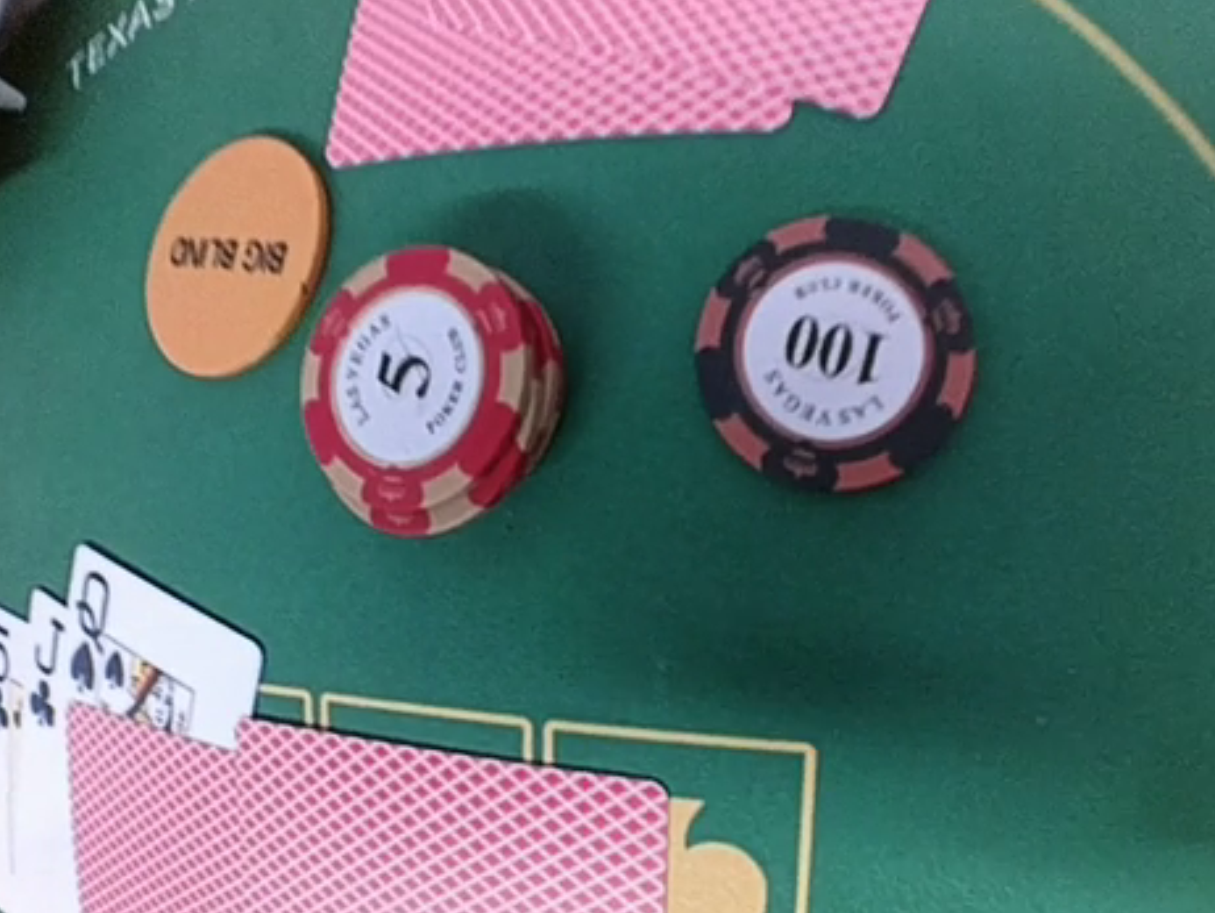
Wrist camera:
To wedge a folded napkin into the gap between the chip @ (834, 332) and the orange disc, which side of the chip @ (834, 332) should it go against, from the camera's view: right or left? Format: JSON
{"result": "left"}

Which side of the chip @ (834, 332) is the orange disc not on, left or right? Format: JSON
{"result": "right"}

